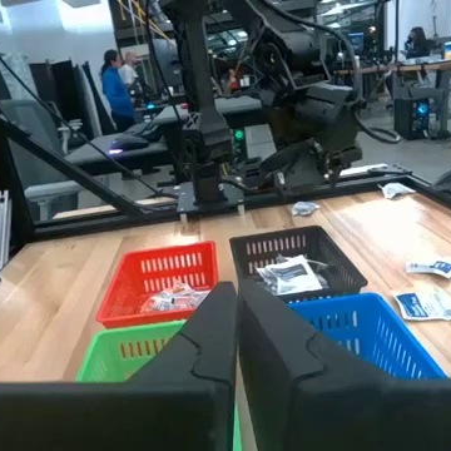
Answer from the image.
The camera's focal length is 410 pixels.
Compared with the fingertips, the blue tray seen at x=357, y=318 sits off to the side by 11.8 centimeters to the right.
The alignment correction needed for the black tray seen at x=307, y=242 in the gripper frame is 11.6 centimeters to the right and 13.2 centimeters down.
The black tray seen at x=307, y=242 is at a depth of 48.5 centimeters.
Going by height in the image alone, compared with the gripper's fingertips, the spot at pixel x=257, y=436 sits lower.
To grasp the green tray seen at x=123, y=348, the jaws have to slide left.
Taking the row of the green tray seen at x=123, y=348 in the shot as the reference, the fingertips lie above it.
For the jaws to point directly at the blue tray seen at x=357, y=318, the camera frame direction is down.
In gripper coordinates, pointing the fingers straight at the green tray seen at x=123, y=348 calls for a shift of 7.5 centimeters to the left and 15.9 centimeters down.
